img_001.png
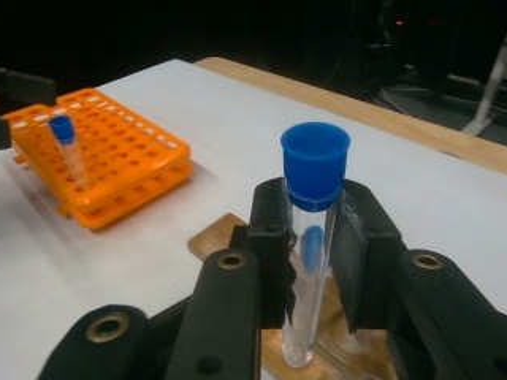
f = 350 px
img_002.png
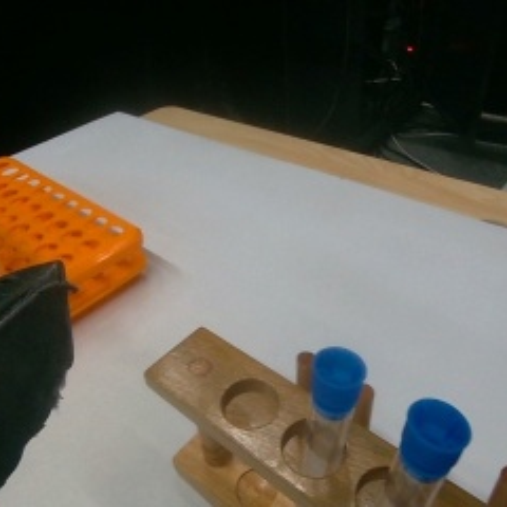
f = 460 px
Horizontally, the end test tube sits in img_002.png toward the right.
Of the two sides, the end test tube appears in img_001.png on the left.
